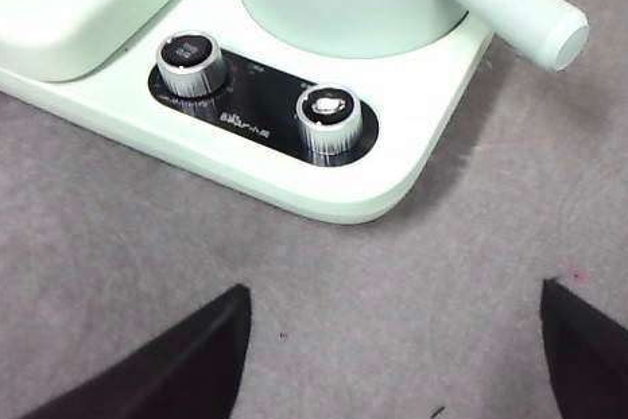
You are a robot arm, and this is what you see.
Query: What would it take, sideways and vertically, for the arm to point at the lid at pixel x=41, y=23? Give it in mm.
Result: Left 185 millimeters, up 22 millimeters
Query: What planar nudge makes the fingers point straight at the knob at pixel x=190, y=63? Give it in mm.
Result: Left 108 millimeters, up 2 millimeters
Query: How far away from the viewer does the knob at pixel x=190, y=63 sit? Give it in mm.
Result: 321 millimeters
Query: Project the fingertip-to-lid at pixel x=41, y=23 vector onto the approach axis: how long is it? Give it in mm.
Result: 218 millimeters
